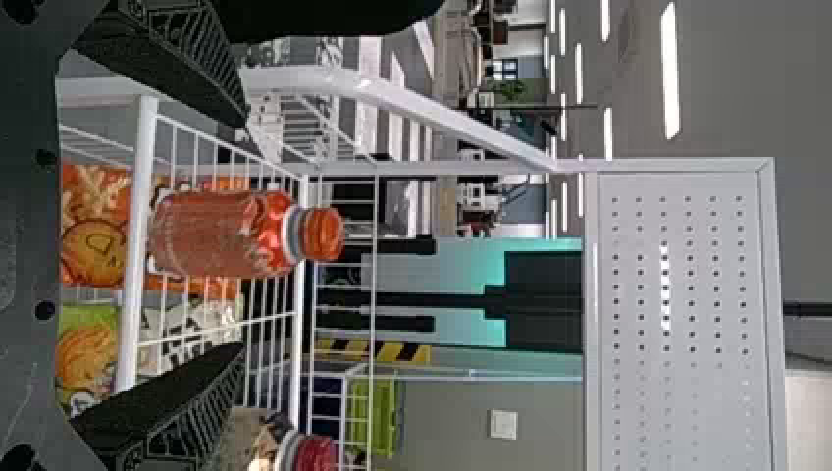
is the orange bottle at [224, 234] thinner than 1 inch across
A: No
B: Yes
A
